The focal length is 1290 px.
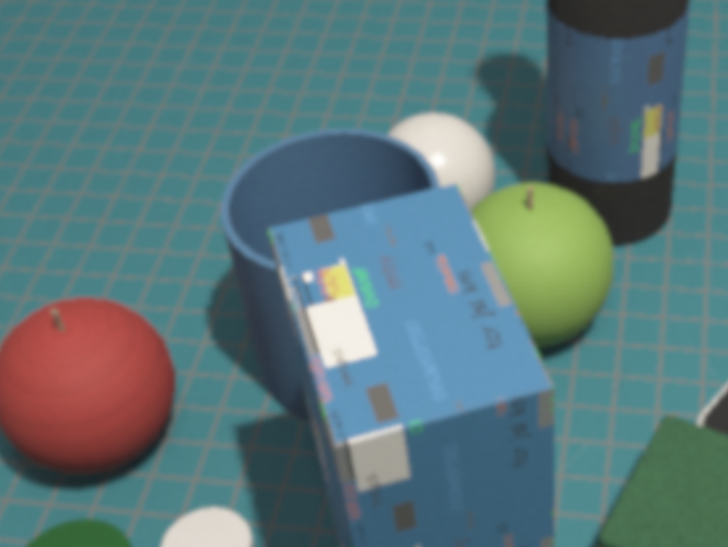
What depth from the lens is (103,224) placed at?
2.110ft

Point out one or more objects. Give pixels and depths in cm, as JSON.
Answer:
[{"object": "box", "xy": [427, 440], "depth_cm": 34.4}]

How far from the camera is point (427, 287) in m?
0.374

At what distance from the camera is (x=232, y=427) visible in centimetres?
54.3

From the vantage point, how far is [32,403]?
19.37 inches

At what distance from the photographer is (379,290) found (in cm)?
37.5

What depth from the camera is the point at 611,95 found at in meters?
0.535

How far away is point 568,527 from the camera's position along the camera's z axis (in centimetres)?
48.8

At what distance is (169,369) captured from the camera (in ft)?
1.699
